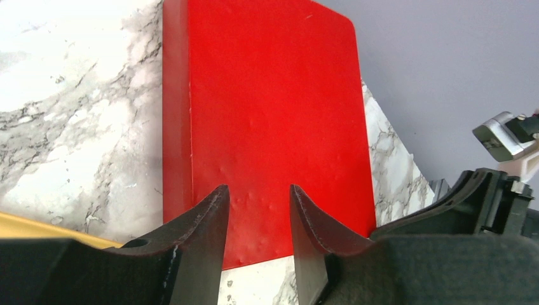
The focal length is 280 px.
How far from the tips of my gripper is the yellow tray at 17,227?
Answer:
around 15.3 cm
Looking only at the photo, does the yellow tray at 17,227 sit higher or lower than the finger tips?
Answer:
lower
